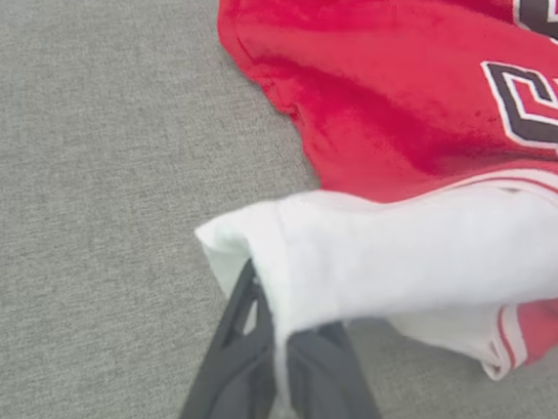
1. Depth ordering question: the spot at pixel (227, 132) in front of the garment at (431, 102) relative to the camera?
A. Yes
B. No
B. No
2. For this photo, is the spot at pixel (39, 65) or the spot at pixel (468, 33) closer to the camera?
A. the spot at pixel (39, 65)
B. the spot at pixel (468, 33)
B. the spot at pixel (468, 33)
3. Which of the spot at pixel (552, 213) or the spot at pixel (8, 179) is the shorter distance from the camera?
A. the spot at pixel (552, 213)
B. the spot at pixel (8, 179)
A. the spot at pixel (552, 213)
